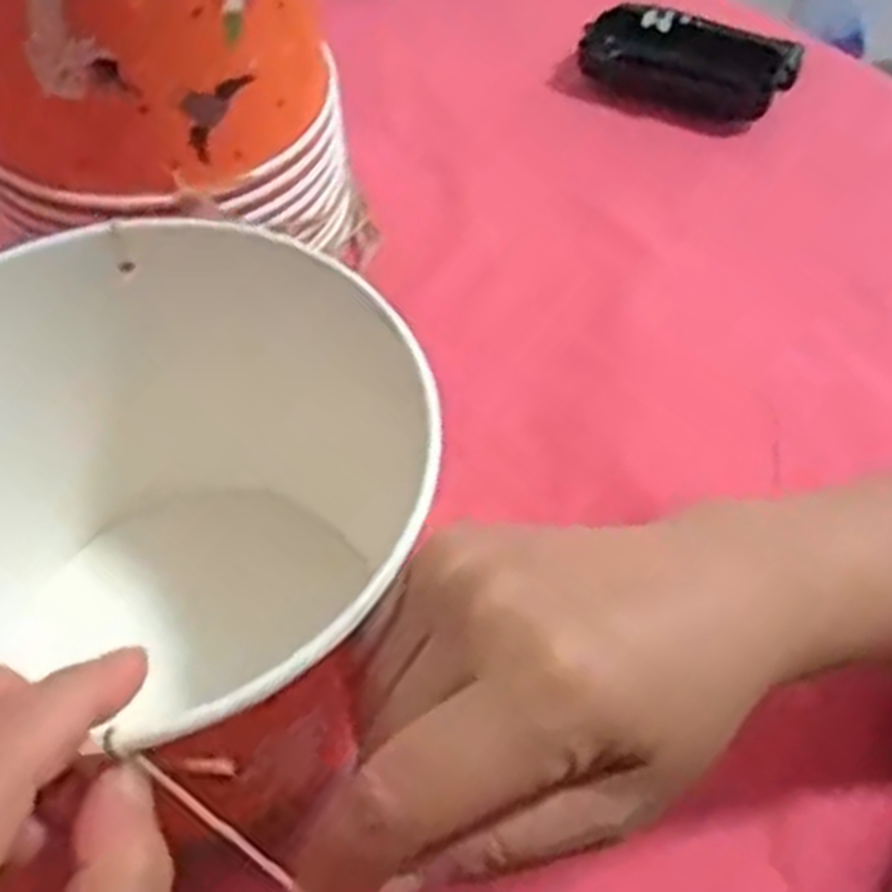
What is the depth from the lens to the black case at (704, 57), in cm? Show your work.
Opposite edges: (582, 32), (790, 89)
Physical size across the line of sight ≈ 12.5 cm
Size in the image = √((790 − 582)² + (89 − 32)²) = 216 px
Focal length ≈ 1130 px
Depth = focal length × physical size ÷ size in the image = 1130 × 12.5 ÷ 216 = 65.4 cm
